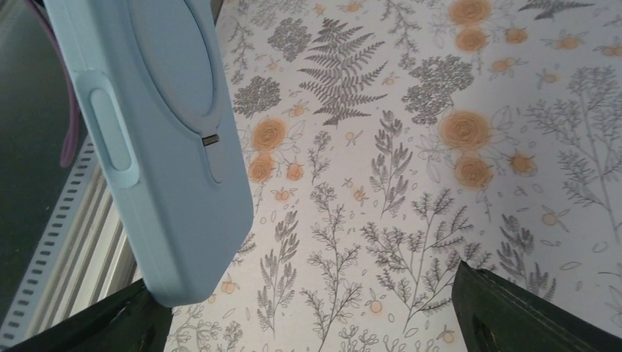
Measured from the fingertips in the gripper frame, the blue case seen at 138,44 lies 4 cm to the left, 7 cm up and 1 cm forward.
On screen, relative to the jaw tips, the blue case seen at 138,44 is higher.
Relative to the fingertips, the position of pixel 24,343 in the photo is lower.
